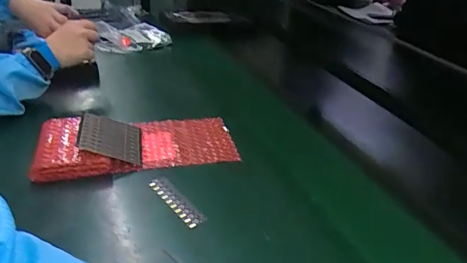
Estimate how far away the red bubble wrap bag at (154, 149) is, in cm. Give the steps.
Opposite edges: (34, 152), (228, 131)
Actual size: about 28.5 cm
Size in pixels = sqrt((228 - 34)^2 + (152 - 131)^2) = 195 px
Focal length: about 410 px
Distance from the camera = focal length * actual size / size in pixels = 410 * 28.5 / 195 = 59.9 cm
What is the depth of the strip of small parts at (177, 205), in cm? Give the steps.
Opposite edges: (154, 179), (199, 224)
Actual size: about 7.9 cm
Size in pixels = sqrt((199 - 154)^2 + (224 - 179)^2) = 64 px
Distance from the camera = focal length * actual size / size in pixels = 410 * 7.9 / 64 = 50.6 cm
